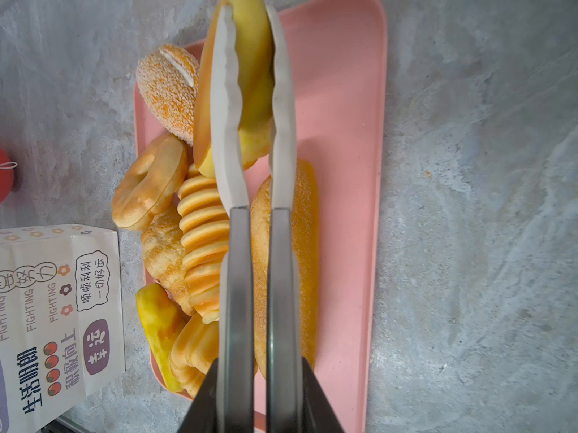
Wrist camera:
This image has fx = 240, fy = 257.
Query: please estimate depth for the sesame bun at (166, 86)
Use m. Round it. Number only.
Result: 0.21
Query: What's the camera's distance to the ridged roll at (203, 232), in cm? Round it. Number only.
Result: 21
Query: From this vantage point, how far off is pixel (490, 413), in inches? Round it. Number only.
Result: 8
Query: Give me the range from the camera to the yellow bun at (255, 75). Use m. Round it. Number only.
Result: 0.11
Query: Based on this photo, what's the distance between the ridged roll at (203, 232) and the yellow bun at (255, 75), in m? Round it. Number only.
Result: 0.14
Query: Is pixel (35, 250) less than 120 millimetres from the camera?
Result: no
